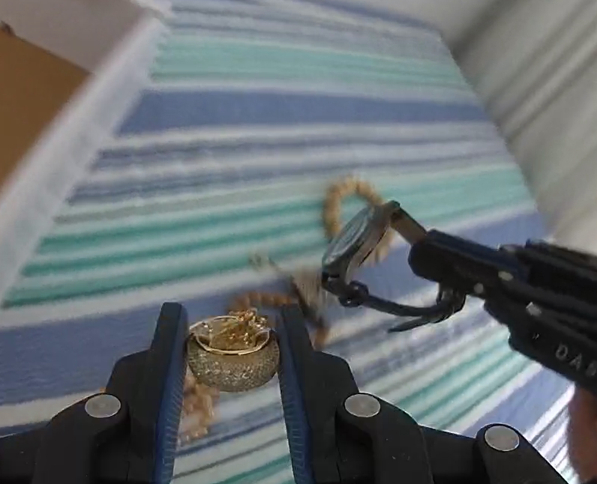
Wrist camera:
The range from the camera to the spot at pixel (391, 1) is 690 millimetres.
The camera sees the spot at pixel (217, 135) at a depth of 428 millimetres.
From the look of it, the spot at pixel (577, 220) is 669 millimetres from the camera.
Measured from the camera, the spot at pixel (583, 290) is 210 millimetres away.
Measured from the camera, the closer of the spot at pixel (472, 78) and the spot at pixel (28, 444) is the spot at pixel (28, 444).
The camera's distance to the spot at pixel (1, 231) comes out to 205 millimetres.
